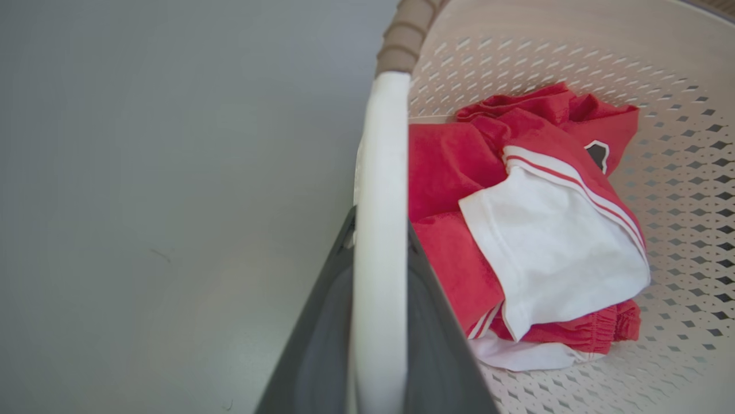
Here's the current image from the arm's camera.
the point at <556, 76> camera depth:
19 cm
distance from camera to the point at <602, 76>:
19 cm
depth to the point at <645, 48>:
16 cm
Euclidean distance the point at <612, 285> to the point at <602, 76>:
14 cm
